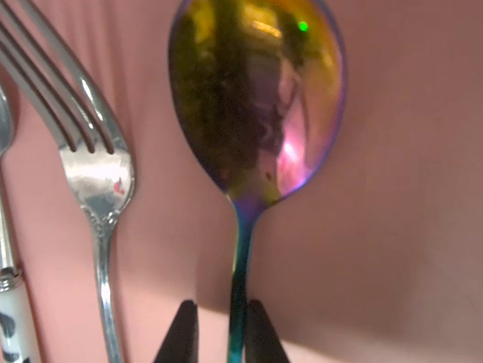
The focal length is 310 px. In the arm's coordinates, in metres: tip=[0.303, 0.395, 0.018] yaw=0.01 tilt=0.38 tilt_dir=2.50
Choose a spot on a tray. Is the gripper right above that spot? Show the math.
Tray: at (470, 106)
Going straight down, the gripper lands at: (225, 308)
Gap right in the picture ≈ 0.056 m
Gap up in the picture ≈ 0.062 m
Picture right, in the arm's axes = (cos(yaw), sin(yaw)) = (cos(0.01), sin(0.01)) = (1.000, 0.010)
Picture up, in the arm's axes = (-sin(yaw), cos(yaw)) = (-0.010, 1.000)
Move = gap right × picture right + gap up × picture up = 0.056 × (1.000, 0.010) + 0.062 × (-0.010, 1.000) = (0.055, 0.063) m
Goal = tip + move = (0.303, 0.395) + (0.055, 0.063) = (0.358, 0.458) m
Distance to move = √(0.055² + 0.063²) = 0.084 m
Lined up (within 0.02 m)? 0.084 ≥ 0.02, so no
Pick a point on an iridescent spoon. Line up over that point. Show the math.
Iridescent spoon: at (256, 81)
Going straight down, the gripper lands at: (225, 308)
Gap right in the picture ≈ 0.011 m
Gap up in the picture ≈ 0.067 m
Picture right, in the arm's axes = (cos(yaw), sin(yaw)) = (cos(0.01), sin(0.01)) = (1.000, 0.010)
Picture up, in the arm's axes = (-sin(yaw), cos(yaw)) = (-0.010, 1.000)
Move = gap right × picture right + gap up × picture up = 0.011 × (1.000, 0.010) + 0.067 × (-0.010, 1.000) = (0.010, 0.067) m
Goal = tip + move = (0.303, 0.395) + (0.010, 0.067) = (0.313, 0.462) m
Distance to move = √(0.010² + 0.067²) = 0.068 m
Lined up to begin with (within 0.02 m)? 0.068 ≥ 0.02, so no
